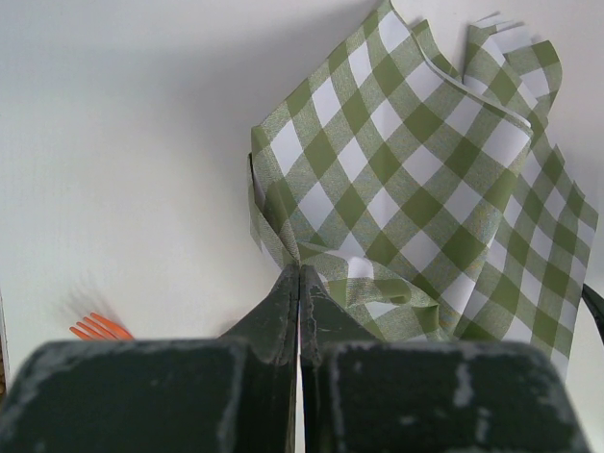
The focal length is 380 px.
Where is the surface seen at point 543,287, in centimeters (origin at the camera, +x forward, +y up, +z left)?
(33.7, -5.5, -22.1)

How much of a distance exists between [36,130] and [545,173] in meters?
0.423

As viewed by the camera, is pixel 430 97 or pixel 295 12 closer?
pixel 295 12

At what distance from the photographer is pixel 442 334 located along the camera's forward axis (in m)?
0.265

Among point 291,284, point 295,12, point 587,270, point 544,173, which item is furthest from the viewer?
point 587,270

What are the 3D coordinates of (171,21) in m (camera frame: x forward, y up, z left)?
(0.251, 0.138, 0.088)

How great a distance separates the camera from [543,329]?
12.34 inches

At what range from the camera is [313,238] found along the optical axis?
27.4 cm

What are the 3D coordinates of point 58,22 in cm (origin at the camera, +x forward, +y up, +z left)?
(23.3, 12.7, 15.2)

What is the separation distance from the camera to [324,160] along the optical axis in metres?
0.280

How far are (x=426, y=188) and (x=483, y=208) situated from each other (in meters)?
0.046

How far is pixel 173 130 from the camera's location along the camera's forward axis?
0.258m

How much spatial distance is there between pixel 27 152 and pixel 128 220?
0.072m

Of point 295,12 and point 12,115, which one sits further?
point 295,12

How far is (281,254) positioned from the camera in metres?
0.163

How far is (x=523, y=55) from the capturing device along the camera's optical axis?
33.8 centimetres

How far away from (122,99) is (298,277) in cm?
19.6

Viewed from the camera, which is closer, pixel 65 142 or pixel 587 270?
pixel 65 142

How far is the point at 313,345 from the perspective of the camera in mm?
72

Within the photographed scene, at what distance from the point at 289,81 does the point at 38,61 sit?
0.161 m

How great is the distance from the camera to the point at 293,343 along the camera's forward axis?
0.078m

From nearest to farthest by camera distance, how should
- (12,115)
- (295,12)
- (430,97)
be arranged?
(12,115) < (295,12) < (430,97)

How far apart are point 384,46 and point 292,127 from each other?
0.110m
